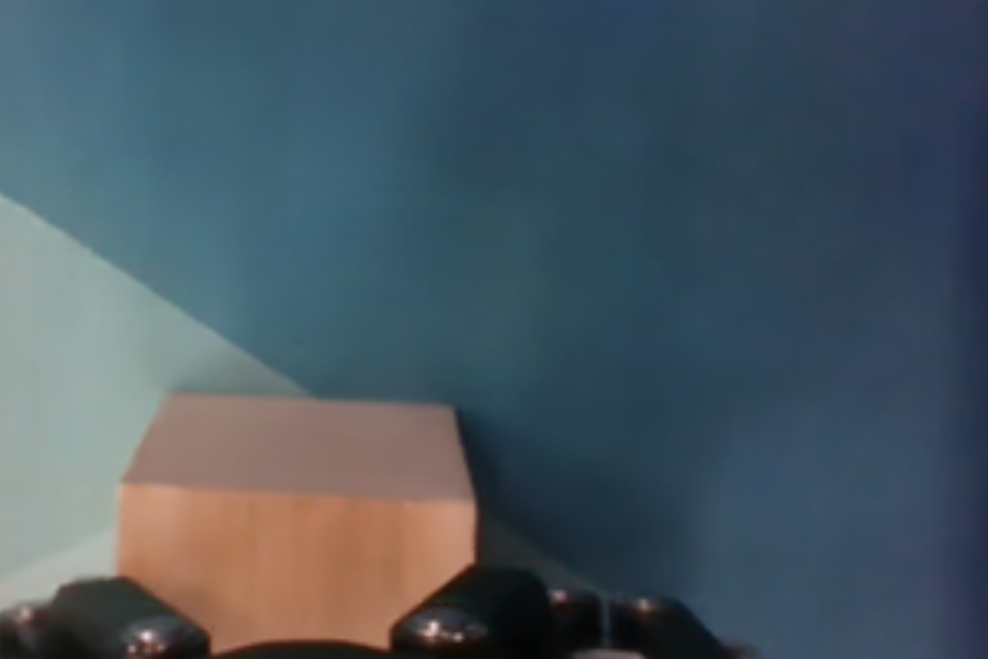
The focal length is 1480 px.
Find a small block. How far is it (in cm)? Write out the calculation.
Position in the image: (298, 518)
Endpoints: (120, 520), (479, 520)
Size in the image = 479 - 120 = 359 px
Real size ≈ 5.0 cm
Distance from the camera = focal length * real size / size in the image = 1480 * 5.0 / 359 = 20.6 cm
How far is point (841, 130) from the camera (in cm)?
28.4
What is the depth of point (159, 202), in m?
0.29
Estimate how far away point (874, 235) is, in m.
0.29
